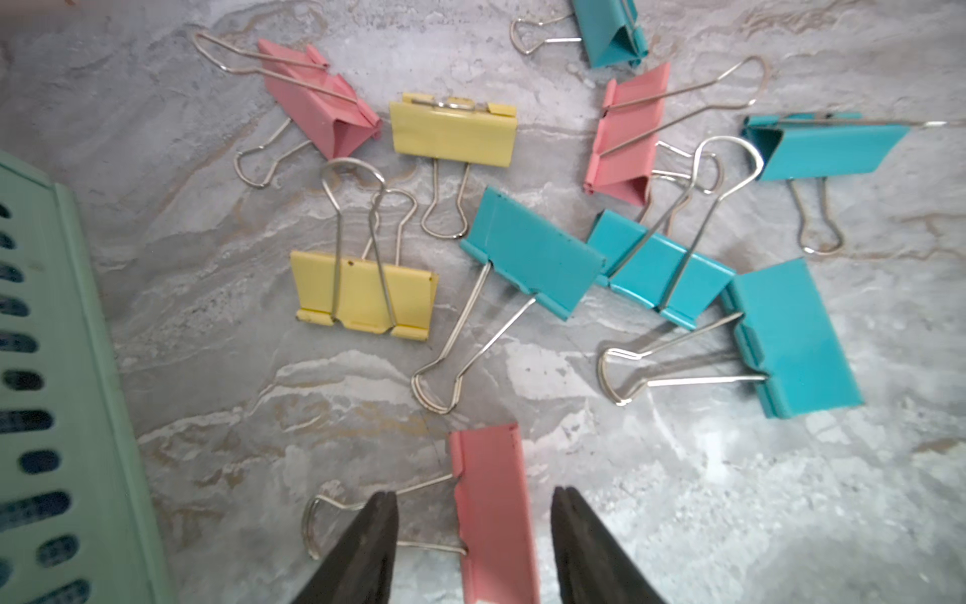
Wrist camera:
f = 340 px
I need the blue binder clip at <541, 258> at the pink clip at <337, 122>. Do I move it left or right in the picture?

Left.

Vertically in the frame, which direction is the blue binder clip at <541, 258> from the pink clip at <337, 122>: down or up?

Down.

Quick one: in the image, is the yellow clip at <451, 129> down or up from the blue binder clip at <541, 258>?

Up.

